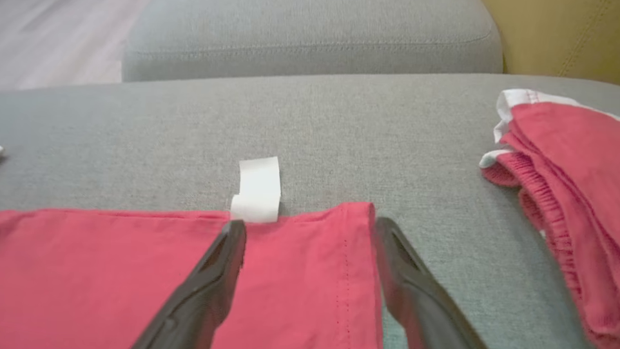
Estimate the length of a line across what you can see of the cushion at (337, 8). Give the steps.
Physical size ≈ 49.8 cm
Edges: (141, 13), (483, 5)
Size in the image = √((483 − 141)² + (13 − 5)²) = 342 px
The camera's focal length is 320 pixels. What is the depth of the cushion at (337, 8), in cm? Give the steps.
Distance from the camera = focal length × physical size / size in the image = 320 × 49.8 / 342 = 46.6 cm
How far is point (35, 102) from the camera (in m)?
0.286
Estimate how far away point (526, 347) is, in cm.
13.9
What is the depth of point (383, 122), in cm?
23.9
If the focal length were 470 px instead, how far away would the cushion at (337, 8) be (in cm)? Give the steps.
Distance from the camera = focal length × physical size / size in the image = 470 × 49.8 / 342 = 68.4 cm
